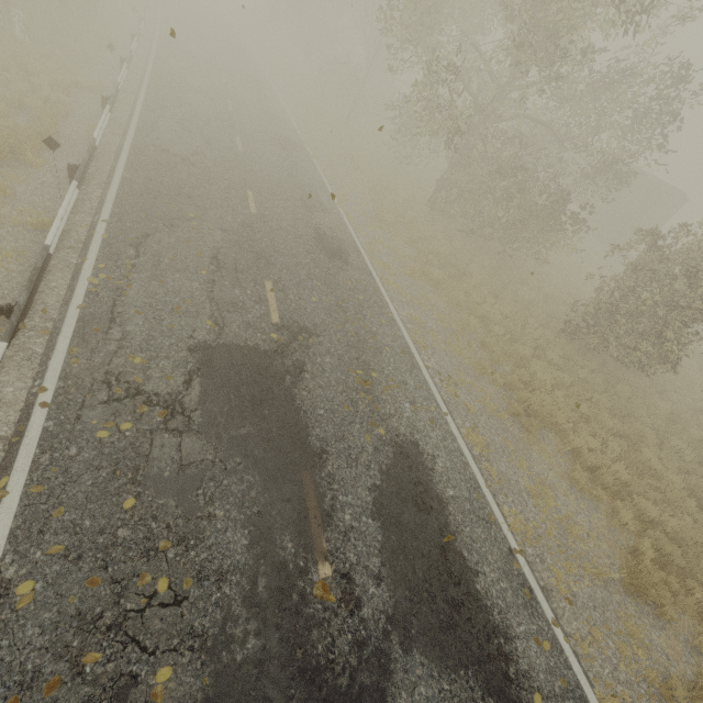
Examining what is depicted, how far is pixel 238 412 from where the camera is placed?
597cm

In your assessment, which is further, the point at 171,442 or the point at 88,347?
the point at 88,347

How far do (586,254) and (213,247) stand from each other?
2571 cm

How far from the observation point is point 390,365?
330 inches

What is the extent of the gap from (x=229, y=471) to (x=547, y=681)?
17.7 ft

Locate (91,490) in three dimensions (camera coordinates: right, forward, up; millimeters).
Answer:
(-3329, 4504, -1780)

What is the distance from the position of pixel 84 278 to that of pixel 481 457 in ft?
29.3

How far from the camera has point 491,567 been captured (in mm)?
5793

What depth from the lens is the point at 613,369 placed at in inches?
503

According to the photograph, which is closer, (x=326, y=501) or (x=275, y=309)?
(x=326, y=501)

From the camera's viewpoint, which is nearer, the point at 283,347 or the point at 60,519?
the point at 60,519

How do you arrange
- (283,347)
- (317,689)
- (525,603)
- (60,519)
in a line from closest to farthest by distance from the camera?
(317,689) → (60,519) → (525,603) → (283,347)

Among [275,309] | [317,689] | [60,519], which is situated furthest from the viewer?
[275,309]

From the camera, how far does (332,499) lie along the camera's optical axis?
551cm

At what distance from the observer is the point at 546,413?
9.14 meters

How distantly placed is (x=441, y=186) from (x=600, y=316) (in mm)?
9871

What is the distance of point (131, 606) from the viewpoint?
388 centimetres

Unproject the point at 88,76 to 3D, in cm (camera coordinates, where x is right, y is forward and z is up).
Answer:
(-1068, 1427, 1117)

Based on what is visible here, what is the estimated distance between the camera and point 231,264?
8.71 metres

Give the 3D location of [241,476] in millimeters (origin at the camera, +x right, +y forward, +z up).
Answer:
(-1649, 5250, -1862)

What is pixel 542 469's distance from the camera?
816 centimetres

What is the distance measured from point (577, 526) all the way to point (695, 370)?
1477 centimetres

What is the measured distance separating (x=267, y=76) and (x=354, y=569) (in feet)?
107
